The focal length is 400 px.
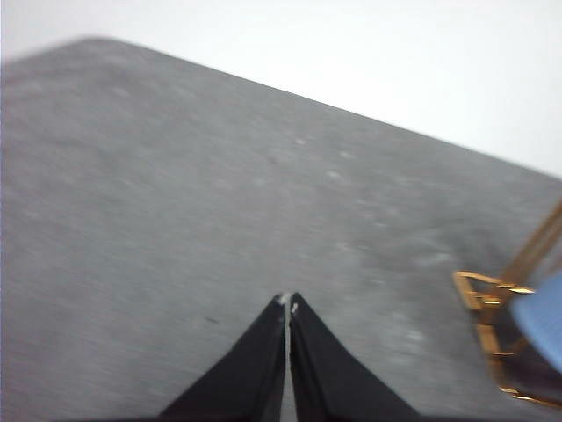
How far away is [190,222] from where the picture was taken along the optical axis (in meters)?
0.339

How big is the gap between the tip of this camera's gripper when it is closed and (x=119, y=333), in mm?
159

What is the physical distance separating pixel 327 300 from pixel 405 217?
18.6cm

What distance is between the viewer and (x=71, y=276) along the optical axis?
0.858 ft

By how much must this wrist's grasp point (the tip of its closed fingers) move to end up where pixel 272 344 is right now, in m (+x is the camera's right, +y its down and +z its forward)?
(-0.004, 0.001, -0.032)

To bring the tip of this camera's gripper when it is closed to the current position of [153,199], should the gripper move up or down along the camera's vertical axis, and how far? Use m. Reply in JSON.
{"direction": "up", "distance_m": 0.041}

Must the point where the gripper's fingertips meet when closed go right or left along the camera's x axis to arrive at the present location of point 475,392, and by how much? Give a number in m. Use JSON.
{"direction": "right", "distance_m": 0.128}

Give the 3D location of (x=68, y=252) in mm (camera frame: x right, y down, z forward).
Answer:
(-152, 29, 277)

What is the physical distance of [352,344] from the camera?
0.918ft

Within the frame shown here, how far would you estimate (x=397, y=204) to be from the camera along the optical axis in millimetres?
471

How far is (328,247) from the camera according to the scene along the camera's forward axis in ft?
1.197

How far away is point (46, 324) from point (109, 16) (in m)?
0.610

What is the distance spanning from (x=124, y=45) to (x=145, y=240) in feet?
1.655

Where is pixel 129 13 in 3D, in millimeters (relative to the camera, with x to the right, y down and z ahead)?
(-262, -328, 664)

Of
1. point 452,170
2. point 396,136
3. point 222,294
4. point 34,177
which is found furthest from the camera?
point 396,136

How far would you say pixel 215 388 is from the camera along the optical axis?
7.5 centimetres

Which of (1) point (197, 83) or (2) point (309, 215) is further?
(1) point (197, 83)

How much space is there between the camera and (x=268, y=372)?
0.085 metres

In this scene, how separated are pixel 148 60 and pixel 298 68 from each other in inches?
9.64

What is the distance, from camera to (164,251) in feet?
0.997

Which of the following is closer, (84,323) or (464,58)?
(84,323)

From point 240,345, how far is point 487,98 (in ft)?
2.339

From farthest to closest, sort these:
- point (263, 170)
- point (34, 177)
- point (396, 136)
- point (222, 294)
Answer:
point (396, 136)
point (263, 170)
point (34, 177)
point (222, 294)

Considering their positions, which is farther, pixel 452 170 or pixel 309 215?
pixel 452 170

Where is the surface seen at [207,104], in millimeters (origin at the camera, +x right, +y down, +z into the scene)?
(-113, -151, 563)

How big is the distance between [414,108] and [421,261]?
0.392 meters

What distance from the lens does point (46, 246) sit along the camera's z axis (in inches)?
10.87
